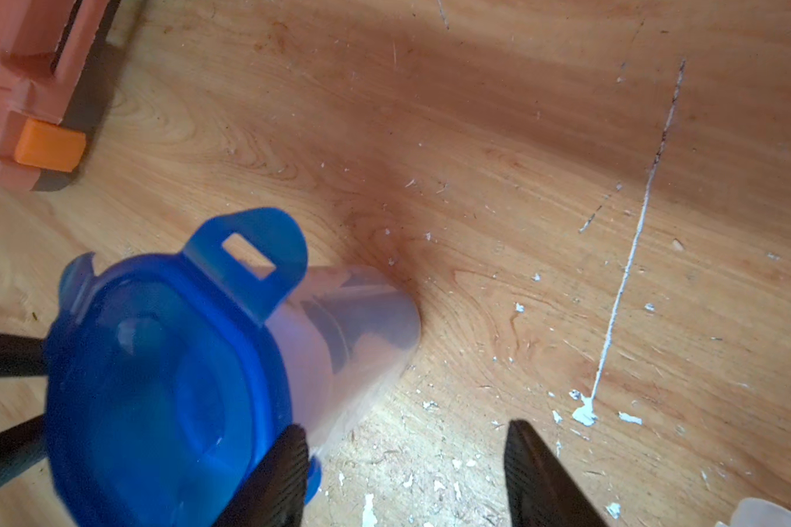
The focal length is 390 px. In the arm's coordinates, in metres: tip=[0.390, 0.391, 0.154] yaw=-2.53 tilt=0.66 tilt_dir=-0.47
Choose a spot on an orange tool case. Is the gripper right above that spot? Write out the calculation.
Orange tool case: pixel (14, 33)
Where the gripper would land: (492, 345)
Offset right in the image ~ -0.344 m
Offset up in the image ~ 0.202 m
Image right, in the arm's axes = (cos(yaw), sin(yaw)) = (cos(-2.53), sin(-2.53)) = (-0.819, -0.574)
Image up, in the arm's axes = (-sin(yaw), cos(yaw)) = (0.574, -0.819)
Move = offset right * image right + offset up * image up = -0.344 * (-0.819, -0.574) + 0.202 * (0.574, -0.819) = (0.398, 0.032) m
Target = tip + move = (0.390, 0.391) + (0.398, 0.032) = (0.788, 0.423) m
Length of the move = sqrt(0.398**2 + 0.032**2) = 0.399 m
Lined up (within 0.02 m)? 0.399 >= 0.02, so no
